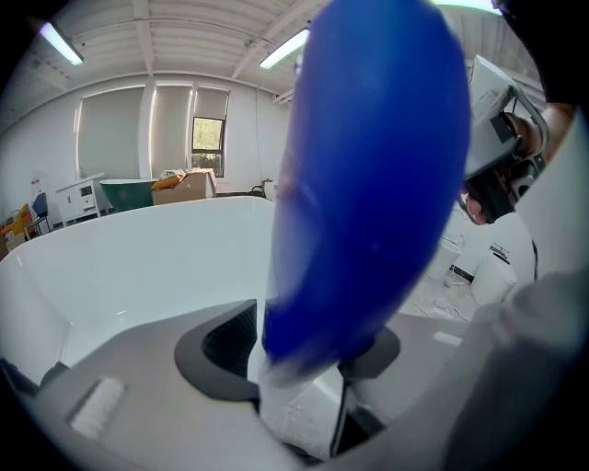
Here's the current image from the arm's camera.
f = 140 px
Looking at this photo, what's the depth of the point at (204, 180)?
153 cm
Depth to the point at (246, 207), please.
72 cm
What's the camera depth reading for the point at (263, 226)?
66 cm
